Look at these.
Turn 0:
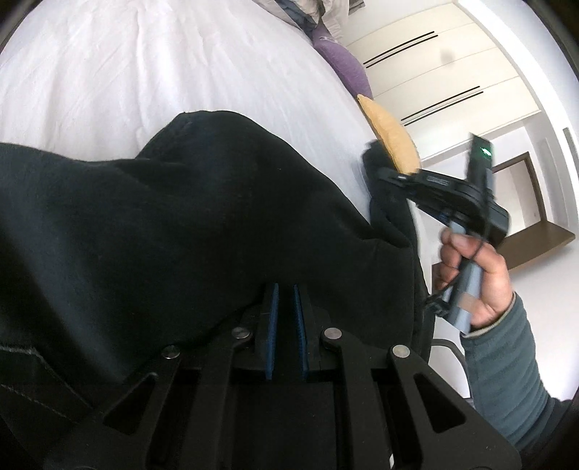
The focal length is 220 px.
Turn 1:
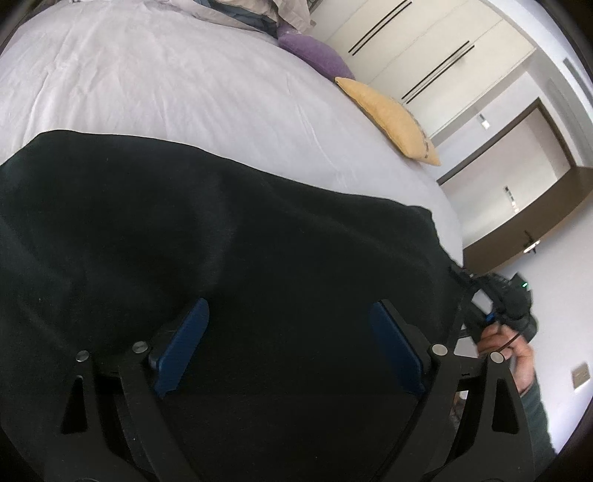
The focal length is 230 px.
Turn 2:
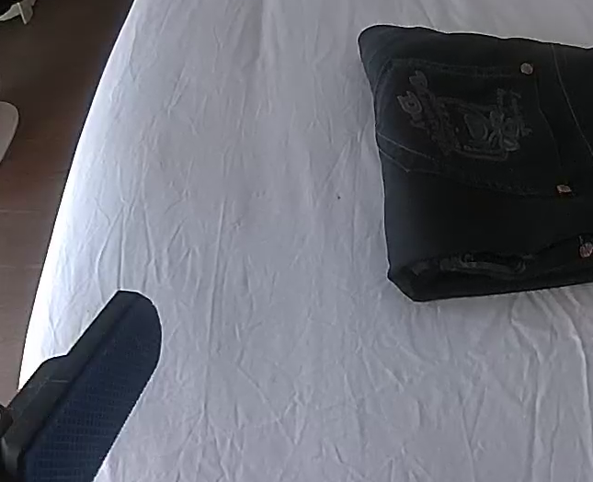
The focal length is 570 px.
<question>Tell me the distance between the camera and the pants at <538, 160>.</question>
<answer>38.4 centimeters.</answer>
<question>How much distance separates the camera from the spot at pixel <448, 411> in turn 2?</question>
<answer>31.8 centimeters.</answer>
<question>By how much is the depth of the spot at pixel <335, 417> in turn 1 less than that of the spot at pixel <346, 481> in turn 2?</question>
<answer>18.9 centimeters.</answer>
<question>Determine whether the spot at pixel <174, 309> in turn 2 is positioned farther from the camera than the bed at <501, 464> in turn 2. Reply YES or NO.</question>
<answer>YES.</answer>
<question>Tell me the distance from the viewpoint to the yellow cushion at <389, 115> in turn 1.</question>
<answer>63.3 centimeters.</answer>
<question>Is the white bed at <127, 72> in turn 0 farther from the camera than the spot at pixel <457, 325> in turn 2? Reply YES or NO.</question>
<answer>NO.</answer>
